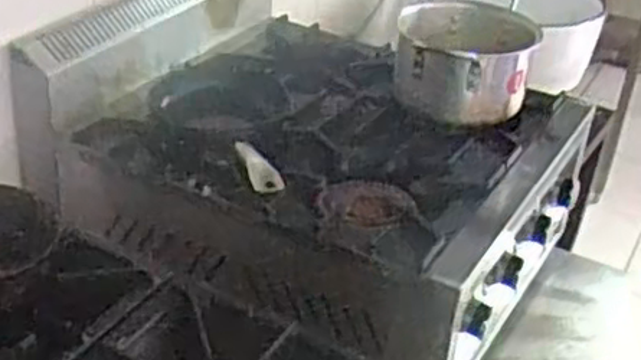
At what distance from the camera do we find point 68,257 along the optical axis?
3.253 feet

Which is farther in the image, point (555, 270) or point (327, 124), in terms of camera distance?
point (555, 270)

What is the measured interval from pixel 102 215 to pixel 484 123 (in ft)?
1.940

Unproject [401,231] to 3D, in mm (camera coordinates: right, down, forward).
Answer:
(103, 65, 1214)

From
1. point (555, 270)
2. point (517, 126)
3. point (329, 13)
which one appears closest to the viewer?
point (517, 126)

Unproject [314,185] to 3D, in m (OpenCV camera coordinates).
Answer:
(-0.008, 0.007, 1.308)

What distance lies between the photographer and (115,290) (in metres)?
0.998

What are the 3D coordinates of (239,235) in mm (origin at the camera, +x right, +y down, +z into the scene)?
(-109, 75, 1281)

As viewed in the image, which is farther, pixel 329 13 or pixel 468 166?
pixel 329 13

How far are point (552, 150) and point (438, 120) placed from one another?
0.603 feet

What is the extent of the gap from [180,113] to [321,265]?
1.012 feet

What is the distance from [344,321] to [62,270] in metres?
0.396

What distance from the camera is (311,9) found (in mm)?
2112

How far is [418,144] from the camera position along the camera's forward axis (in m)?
1.379

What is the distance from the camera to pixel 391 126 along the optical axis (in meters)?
1.426

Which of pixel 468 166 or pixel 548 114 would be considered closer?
pixel 468 166

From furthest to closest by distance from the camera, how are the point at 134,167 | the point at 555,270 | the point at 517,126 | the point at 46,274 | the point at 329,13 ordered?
1. the point at 329,13
2. the point at 555,270
3. the point at 517,126
4. the point at 134,167
5. the point at 46,274

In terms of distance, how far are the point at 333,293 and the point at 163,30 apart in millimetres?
545

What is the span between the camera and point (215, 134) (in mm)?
1354

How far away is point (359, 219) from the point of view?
124.3 cm

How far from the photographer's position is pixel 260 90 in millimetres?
1436

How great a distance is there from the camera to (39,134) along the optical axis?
53.50 inches

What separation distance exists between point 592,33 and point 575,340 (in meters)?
0.937
